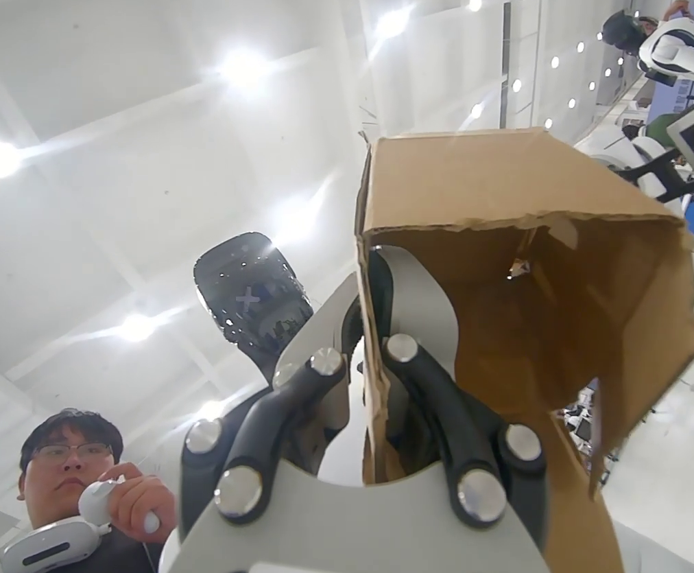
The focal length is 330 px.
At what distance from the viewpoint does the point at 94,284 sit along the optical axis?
11.448ft

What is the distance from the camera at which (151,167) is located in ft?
10.627

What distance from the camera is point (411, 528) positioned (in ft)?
0.179

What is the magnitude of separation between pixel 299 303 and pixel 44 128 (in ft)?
12.372

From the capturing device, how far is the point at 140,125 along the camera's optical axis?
307.3 centimetres

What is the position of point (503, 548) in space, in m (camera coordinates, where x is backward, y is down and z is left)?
(-0.052, 0.042, -0.025)

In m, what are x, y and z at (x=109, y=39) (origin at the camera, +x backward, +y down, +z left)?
(-2.731, -2.234, 2.158)

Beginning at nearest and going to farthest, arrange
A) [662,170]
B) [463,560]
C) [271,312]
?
[463,560]
[662,170]
[271,312]

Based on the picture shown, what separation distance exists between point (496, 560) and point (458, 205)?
78mm

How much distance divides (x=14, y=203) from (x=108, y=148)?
102.9 centimetres

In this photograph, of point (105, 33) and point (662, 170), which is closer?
point (662, 170)

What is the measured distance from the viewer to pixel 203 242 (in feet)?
12.055

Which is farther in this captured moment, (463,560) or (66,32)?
(66,32)

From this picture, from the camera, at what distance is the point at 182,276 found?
3.710 m

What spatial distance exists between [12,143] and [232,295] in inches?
150.26

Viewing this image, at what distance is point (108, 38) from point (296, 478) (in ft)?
13.474

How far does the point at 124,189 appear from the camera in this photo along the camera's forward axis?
3.230 metres

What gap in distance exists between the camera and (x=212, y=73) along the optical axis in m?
3.164

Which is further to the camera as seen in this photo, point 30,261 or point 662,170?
point 30,261

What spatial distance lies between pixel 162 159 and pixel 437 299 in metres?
3.886

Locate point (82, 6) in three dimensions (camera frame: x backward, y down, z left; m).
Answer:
(-2.546, -2.435, 2.324)

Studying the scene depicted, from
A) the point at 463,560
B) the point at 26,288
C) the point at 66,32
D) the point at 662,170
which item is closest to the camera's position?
the point at 463,560

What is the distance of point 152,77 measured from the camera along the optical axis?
298.2 cm
